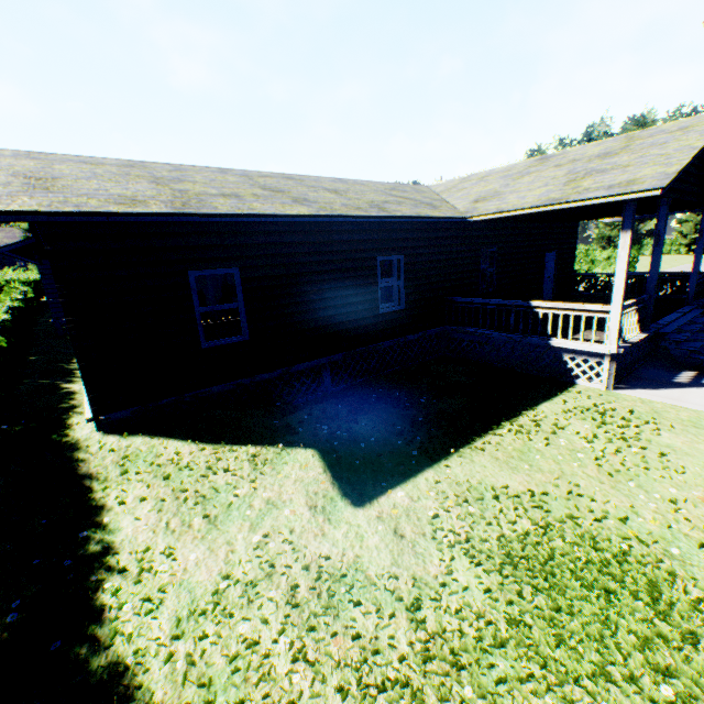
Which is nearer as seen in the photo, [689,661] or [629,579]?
[689,661]

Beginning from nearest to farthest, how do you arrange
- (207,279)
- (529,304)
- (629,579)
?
(629,579) → (529,304) → (207,279)

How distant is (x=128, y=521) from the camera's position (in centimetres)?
483

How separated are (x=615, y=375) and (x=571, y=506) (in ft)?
18.4

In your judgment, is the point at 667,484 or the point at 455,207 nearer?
the point at 667,484

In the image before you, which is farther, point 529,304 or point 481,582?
point 529,304

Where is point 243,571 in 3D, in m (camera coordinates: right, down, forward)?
(-1.26, 2.56, 4.11)

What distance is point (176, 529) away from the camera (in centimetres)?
472

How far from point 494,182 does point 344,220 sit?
7.86 m

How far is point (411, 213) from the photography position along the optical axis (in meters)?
8.88

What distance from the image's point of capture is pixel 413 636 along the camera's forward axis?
343 centimetres

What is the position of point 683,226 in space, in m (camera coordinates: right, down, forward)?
(54.47, -20.69, 57.81)

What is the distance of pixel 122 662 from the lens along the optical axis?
3.27m

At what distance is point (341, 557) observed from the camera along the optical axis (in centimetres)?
433

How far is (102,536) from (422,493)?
4.42 meters

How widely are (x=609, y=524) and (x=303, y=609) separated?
4023 millimetres

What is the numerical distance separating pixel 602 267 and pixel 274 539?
38317mm

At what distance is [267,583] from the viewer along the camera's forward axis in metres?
3.97

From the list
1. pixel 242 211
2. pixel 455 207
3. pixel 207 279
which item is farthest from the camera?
pixel 207 279

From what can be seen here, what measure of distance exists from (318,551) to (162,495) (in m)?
2.61

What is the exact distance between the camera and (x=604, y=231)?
6631 centimetres

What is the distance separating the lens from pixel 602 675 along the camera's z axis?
9.78 ft

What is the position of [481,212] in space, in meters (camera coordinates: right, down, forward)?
(3.58, -3.85, 9.75)
